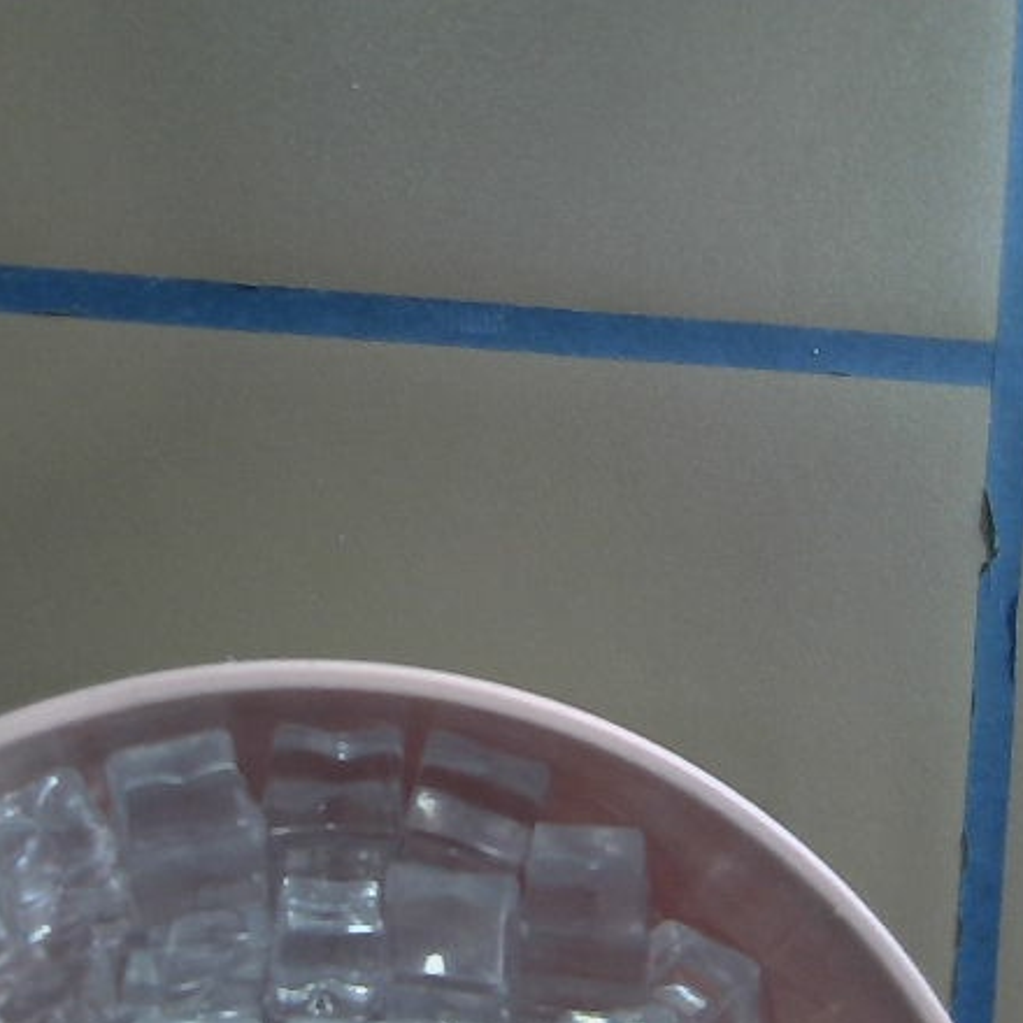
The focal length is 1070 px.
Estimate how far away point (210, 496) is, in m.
0.23
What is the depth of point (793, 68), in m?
0.24
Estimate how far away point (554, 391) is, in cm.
23.6
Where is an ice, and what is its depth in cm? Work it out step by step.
Location: (587, 891)
Opposite edges: (582, 1007), (589, 826)
Span in the image = √((589 - 582)² + (1007 - 826)²) = 181 px
Physical span ≈ 3.1 cm
Distance from the camera = focal length · physical span / span in the image = 1070 · 3.1 / 181 = 18.3 cm
